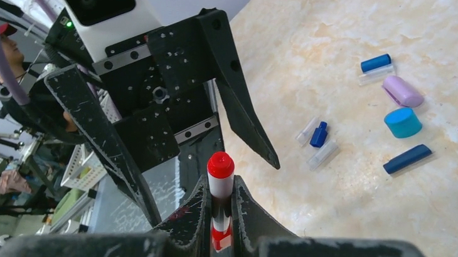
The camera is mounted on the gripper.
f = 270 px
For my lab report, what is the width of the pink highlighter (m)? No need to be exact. Somewhere near 0.02 meters.
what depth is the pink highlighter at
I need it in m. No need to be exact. Looks like 0.28 meters.
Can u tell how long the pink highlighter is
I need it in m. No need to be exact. I'd say 0.04 meters.
